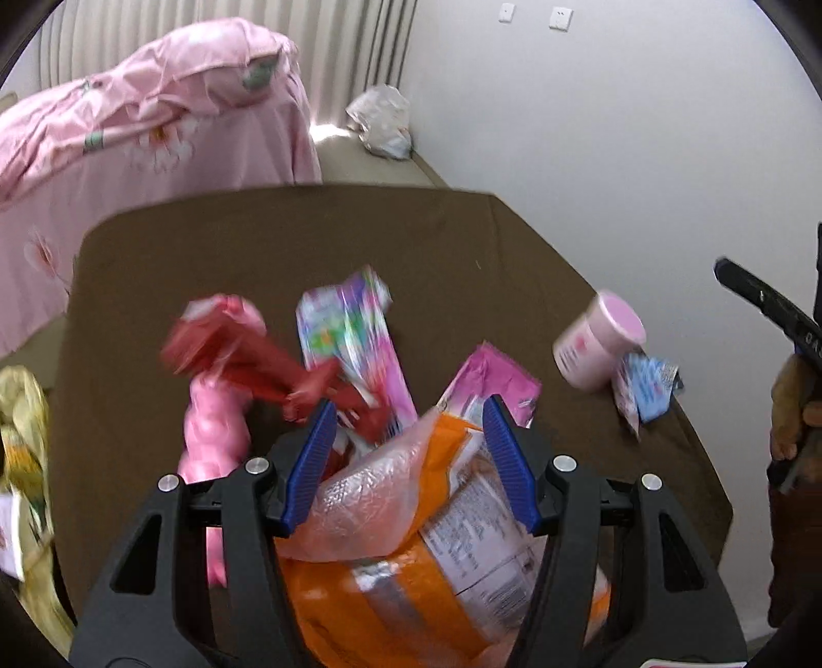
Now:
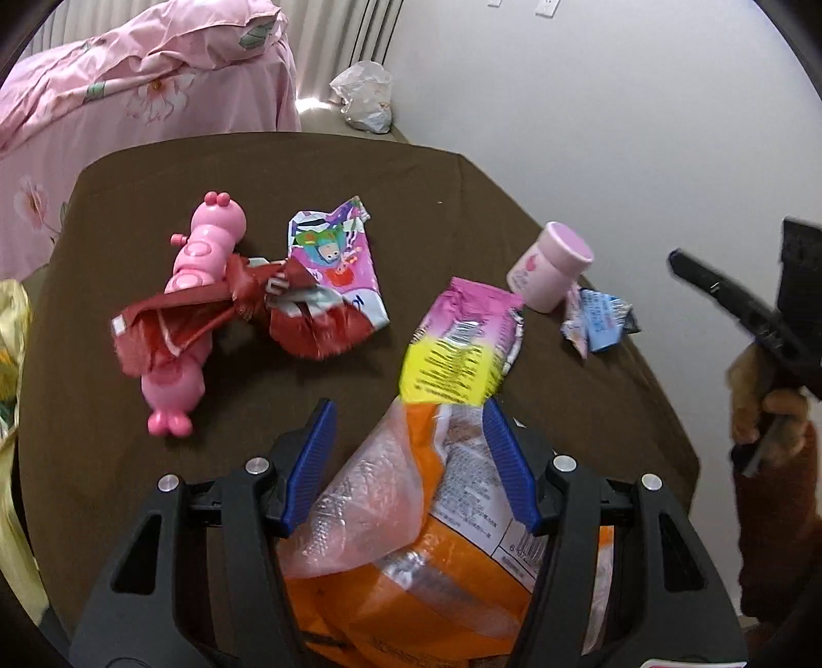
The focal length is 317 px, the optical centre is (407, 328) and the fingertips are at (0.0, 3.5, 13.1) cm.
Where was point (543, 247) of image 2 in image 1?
[593, 325]
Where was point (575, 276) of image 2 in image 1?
[623, 353]
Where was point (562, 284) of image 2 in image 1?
[611, 364]
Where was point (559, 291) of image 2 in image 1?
[608, 370]
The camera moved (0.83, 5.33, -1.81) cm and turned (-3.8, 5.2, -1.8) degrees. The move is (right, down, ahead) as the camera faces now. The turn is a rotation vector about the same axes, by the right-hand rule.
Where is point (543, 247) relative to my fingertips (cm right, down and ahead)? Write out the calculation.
Match in image 1: (593, 325)
Lens distortion: too large to triangulate
Estimated depth ~ 23.3 cm
Right of the camera ~ 10.9 cm
Down from the camera ~ -6.5 cm
From the fingertips = (right, down, depth) - fingertips = (10.9, -6.5, 23.3) - (0.0, 3.5, 13.1) = (10.9, -10.0, 10.2) cm
Would the fingertips close on that exact spot? no
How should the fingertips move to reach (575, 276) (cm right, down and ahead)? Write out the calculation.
Match in image 1: (623, 353)
Lens distortion: too large to triangulate
Estimated depth ~ 23.4 cm
Right of the camera ~ 13.9 cm
Down from the camera ~ -4.3 cm
From the fingertips = (right, down, depth) - fingertips = (13.9, -4.3, 23.4) - (0.0, 3.5, 13.1) = (13.9, -7.8, 10.3) cm
Would the fingertips close on that exact spot? no
